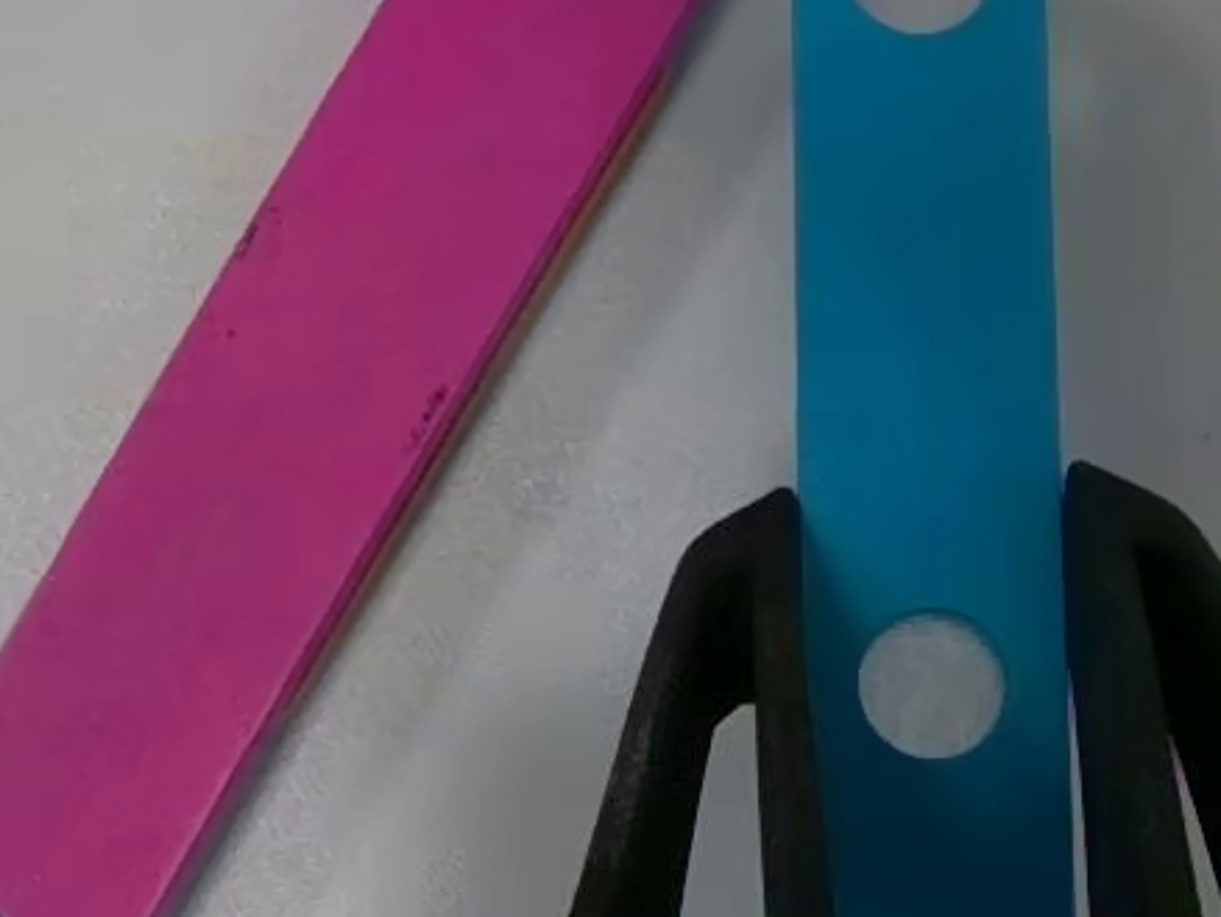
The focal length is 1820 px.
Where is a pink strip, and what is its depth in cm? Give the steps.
Position in the image: (475, 124)
Edge pixels: (232, 256), (469, 398)
Span in pixels = sqrt((469 - 232)^2 + (398 - 256)^2) = 276 px
Actual span: about 2.0 cm
Distance from the camera = focal length * actual span / span in pixels = 1820 * 2.0 / 276 = 13.2 cm
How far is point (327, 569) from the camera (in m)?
0.134
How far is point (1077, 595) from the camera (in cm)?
12.0
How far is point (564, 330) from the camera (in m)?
0.147
